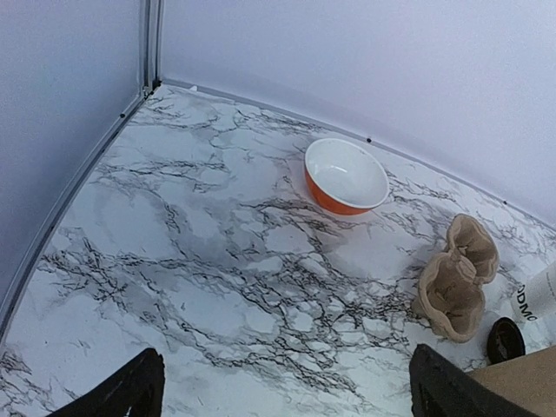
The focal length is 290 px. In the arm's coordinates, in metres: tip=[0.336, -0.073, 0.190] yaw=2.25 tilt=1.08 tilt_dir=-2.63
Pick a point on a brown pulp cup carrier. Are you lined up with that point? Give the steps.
Brown pulp cup carrier: pixel (458, 280)
Going straight down, the gripper lands at: (228, 384)
Error right in the picture ≈ 0.279 m
Error up in the picture ≈ 0.112 m
Picture right, in the arm's axes = (cos(yaw), sin(yaw)) = (cos(2.25), sin(2.25)) = (-0.628, 0.778)
Picture up, in the arm's axes = (-sin(yaw), cos(yaw)) = (-0.778, -0.628)
Move = error right × picture right + error up × picture up = 0.279 × (-0.628, 0.778) + 0.112 × (-0.778, -0.628) = (-0.262, 0.147) m
Target = tip + move = (0.336, -0.073) + (-0.262, 0.147) = (0.074, 0.074) m
Length of the move = √((-0.262)² + 0.147²) = 0.300 m
Lined up (within 0.02 m)? 0.300 ≥ 0.02, so no
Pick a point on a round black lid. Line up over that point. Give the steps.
Round black lid: pixel (506, 340)
Going straight down, the gripper lands at: (228, 384)
Error right in the picture ≈ 0.408 m
Error up in the picture ≈ 0.025 m
Picture right, in the arm's axes = (cos(yaw), sin(yaw)) = (cos(2.25), sin(2.25)) = (-0.628, 0.778)
Picture up, in the arm's axes = (-sin(yaw), cos(yaw)) = (-0.778, -0.628)
Move = error right × picture right + error up × picture up = 0.408 × (-0.628, 0.778) + 0.025 × (-0.778, -0.628) = (-0.276, 0.302) m
Target = tip + move = (0.336, -0.073) + (-0.276, 0.302) = (0.060, 0.229) m
Length of the move = √((-0.276)² + 0.302²) = 0.409 m
Lined up before the move (within 0.02 m)? 0.409 ≥ 0.02, so no
